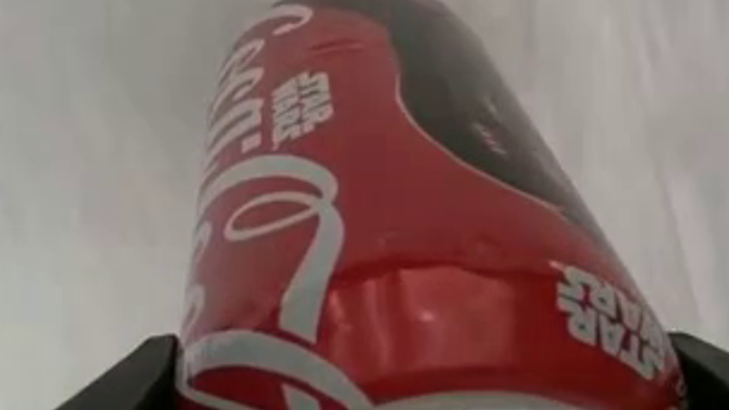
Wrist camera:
[request] Tell me the distance from the viewpoint to point (1, 142). A rough figure will do. Reply in plain English.
[reply] I'd estimate 194 millimetres.
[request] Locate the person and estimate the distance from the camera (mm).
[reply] I can't answer that: there isn't a person in the photo.
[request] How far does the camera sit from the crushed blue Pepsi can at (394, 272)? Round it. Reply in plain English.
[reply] I can't answer that: there isn't a crushed blue Pepsi can in the photo.
[request] Locate a red can and estimate the distance from the camera (mm).
[reply] (420, 332), 75 millimetres
